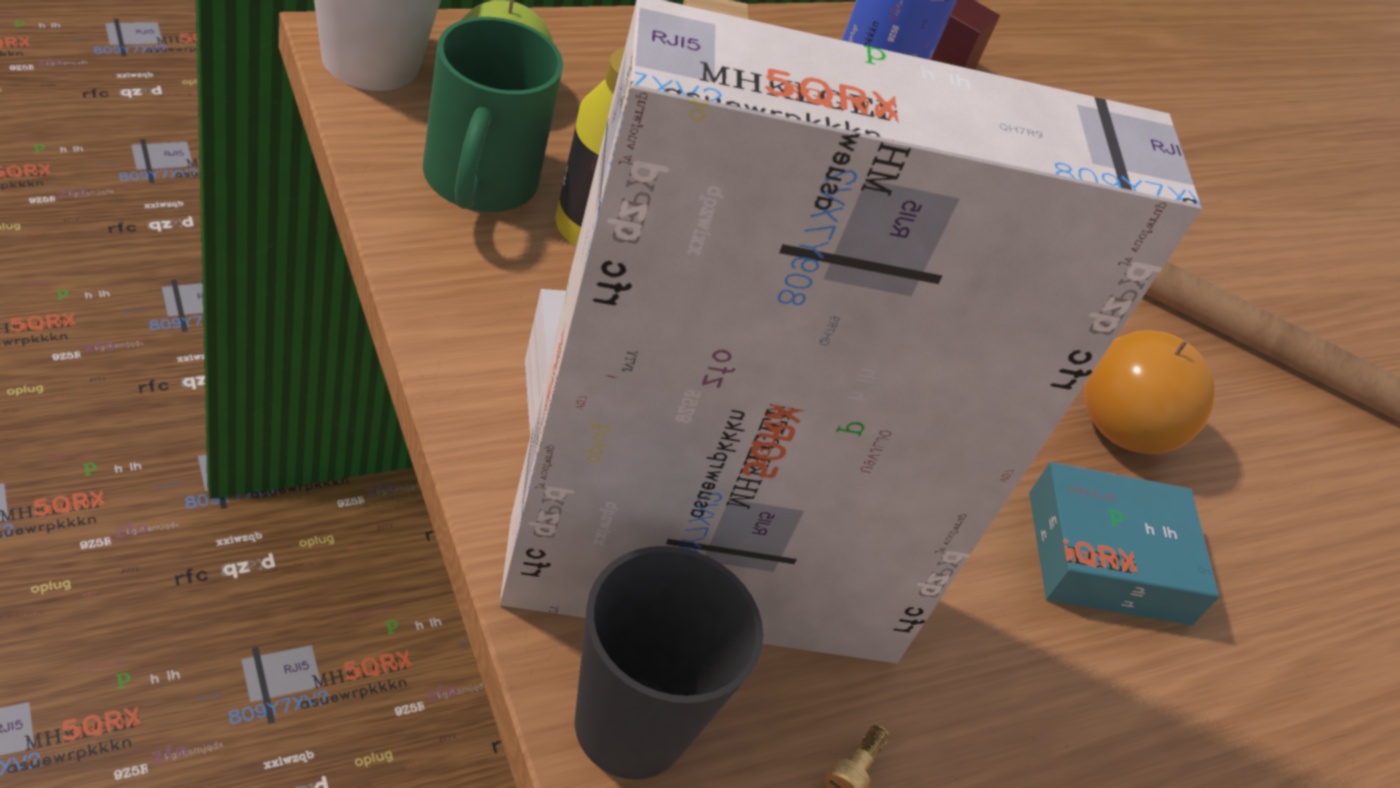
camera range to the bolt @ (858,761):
62.9 centimeters
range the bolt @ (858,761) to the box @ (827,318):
22.7 centimeters
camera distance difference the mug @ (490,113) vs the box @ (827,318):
26.0 centimeters
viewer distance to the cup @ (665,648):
62.6 centimeters
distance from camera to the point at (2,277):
183.0 centimeters
